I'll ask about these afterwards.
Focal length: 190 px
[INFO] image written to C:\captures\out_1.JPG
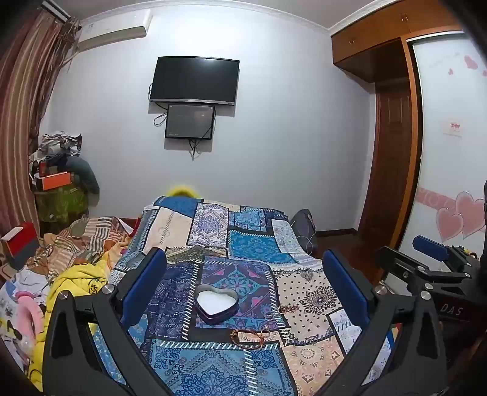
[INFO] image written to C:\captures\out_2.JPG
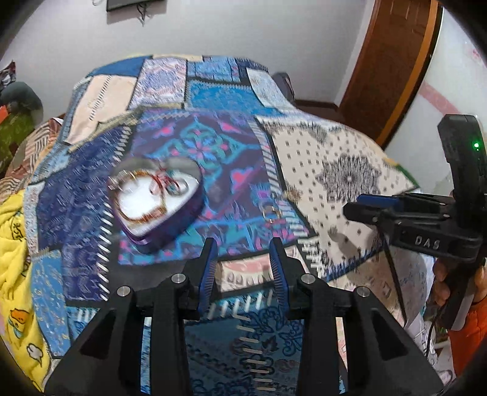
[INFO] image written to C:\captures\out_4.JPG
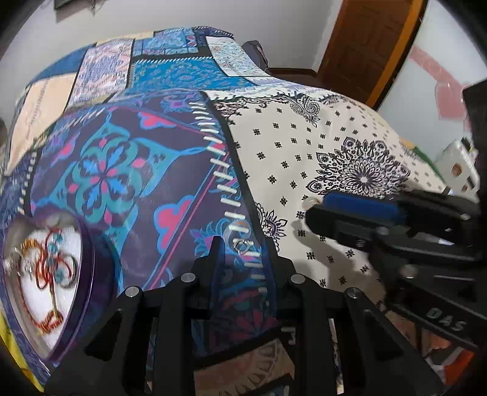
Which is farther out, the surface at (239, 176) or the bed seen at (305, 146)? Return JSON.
{"value": "bed seen at (305, 146)"}
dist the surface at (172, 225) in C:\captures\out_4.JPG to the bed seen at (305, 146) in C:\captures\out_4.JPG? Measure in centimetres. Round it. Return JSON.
{"value_cm": 14}
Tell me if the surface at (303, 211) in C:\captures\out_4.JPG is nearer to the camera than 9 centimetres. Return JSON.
{"value": false}
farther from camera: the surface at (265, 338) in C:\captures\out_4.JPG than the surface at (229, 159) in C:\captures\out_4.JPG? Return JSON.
{"value": false}
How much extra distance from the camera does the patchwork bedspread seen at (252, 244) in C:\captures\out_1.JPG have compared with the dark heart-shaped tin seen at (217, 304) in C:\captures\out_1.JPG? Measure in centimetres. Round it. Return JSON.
{"value_cm": 46}
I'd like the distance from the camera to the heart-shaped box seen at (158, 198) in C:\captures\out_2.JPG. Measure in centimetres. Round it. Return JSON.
{"value_cm": 16}
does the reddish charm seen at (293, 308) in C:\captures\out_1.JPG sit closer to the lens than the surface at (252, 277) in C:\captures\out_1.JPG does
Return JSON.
{"value": true}
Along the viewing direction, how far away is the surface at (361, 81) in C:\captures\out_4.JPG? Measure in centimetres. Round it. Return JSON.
{"value_cm": 124}
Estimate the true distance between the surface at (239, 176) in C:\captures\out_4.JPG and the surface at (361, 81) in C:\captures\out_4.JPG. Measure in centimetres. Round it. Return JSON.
{"value_cm": 188}
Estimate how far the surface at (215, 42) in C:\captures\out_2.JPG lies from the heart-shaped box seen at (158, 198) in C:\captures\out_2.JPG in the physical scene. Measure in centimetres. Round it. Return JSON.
{"value_cm": 143}
